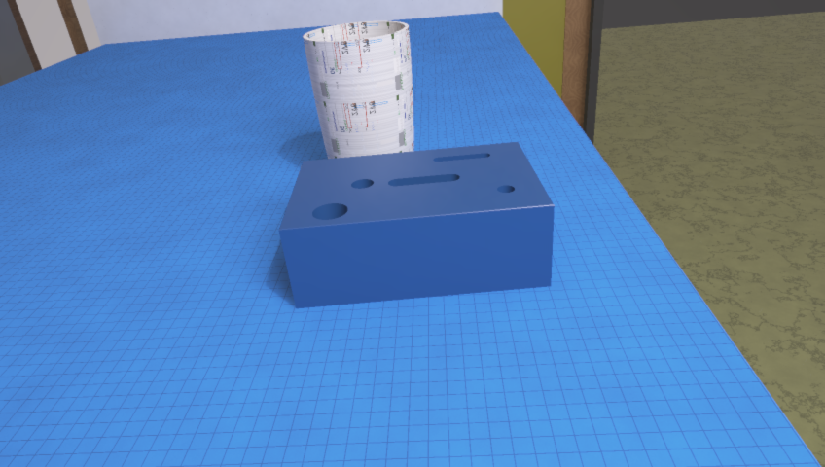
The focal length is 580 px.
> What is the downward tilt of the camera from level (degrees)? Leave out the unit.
29
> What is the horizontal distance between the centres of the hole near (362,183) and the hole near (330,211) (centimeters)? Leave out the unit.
5
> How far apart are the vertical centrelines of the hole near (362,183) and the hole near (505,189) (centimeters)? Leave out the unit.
12
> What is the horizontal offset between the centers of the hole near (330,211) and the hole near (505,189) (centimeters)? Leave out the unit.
13
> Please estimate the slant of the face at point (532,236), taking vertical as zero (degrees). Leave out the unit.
0
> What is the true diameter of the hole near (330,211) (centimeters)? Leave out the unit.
3
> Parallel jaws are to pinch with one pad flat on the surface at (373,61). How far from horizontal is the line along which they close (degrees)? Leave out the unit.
1
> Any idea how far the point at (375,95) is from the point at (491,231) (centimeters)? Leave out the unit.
22
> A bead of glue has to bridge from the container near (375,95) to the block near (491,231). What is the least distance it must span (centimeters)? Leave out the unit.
6
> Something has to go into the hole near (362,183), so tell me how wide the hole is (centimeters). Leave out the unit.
2
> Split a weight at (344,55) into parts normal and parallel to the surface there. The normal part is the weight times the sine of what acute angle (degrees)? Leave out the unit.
0
